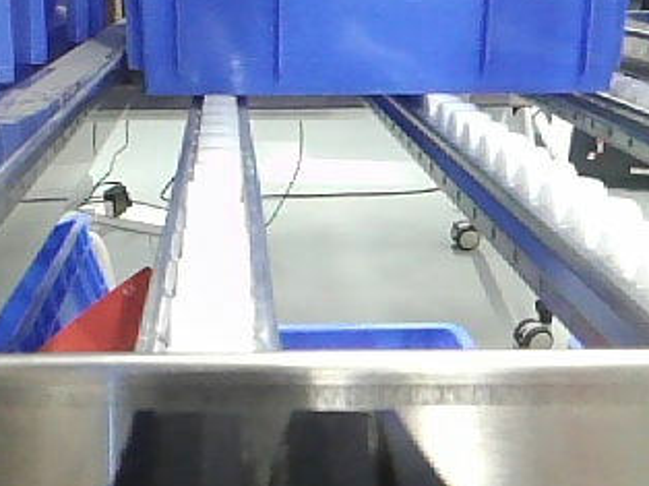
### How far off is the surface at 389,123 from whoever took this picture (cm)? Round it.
Maybe 75 cm.

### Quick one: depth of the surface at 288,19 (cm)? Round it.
It's roughly 68 cm from the lens.

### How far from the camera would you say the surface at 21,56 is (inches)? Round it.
Close to 28 in.

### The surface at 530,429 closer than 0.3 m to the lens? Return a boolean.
true

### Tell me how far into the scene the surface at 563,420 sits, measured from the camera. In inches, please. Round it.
Somewhere near 8 in.

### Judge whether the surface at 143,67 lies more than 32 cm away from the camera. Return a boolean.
true

